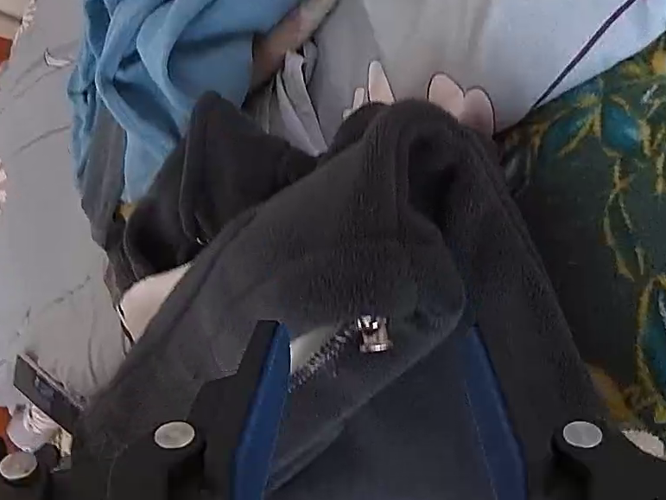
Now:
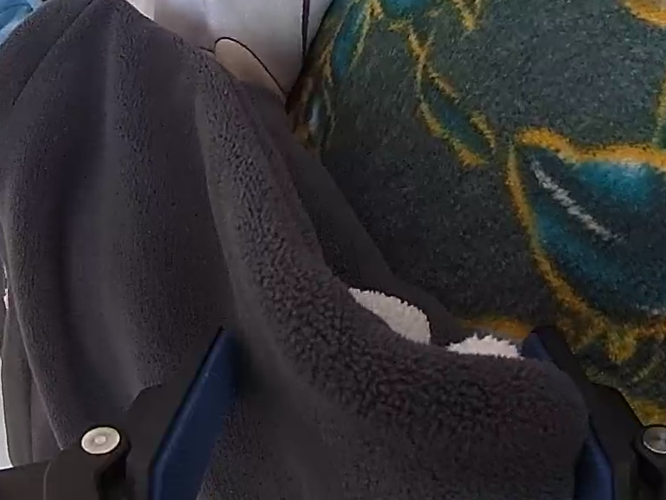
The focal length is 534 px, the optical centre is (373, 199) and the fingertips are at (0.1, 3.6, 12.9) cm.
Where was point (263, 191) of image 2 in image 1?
[541, 275]
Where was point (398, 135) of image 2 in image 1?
[579, 226]
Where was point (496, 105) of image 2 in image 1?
[654, 250]
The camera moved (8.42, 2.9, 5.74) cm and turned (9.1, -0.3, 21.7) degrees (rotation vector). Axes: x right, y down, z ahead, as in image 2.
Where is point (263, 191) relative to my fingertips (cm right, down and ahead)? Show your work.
Same point in image 1: (541, 275)
Lens distortion: small
With the camera's turn undone = (541, 275) rotated by (-9.1, 0.3, -21.7) degrees = (581, 291)
Parallax in x = 581 - 263 = 318 px
Pixels from centre = 581 - 373 = 208 px
Depth = (focal length * move right - pixels from centre * move ahead) / parallax = (534 * 8.42 - 208 * 5.74) / 318 = (4496.28 - 1193.92) / 318 = 3302.36 / 318 = 10.4 cm
Right of the camera = (x - centre x) * depth / focal length = (263 - 373) * 10.4 / 534 = -2.1 cm
Down from the camera = (y - centre y) * depth / focal length = (191 - 199) * 10.4 / 534 = -0.2 cm
Offset = (right, down, depth) - fingertips = (-2.1, -0.2, 10.4) - (0.1, 3.6, 12.9) = (-2.2, -3.8, -2.5) cm
Between the fingers? no
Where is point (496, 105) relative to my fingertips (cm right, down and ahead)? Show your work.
Same point in image 1: (654, 250)
Lens distortion: too large to triangulate
Estimated depth: about 12.3 cm
Right of the camera = (x - centre x) * depth / focal length = (496 - 373) * 12.3 / 534 = 2.8 cm
Down from the camera = (y - centre y) * depth / focal length = (105 - 199) * 12.3 / 534 = -2.2 cm
Offset = (right, down, depth) - fingertips = (2.8, -2.2, 12.3) - (0.1, 3.6, 12.9) = (2.7, -5.8, -0.6) cm
Between the fingers? no
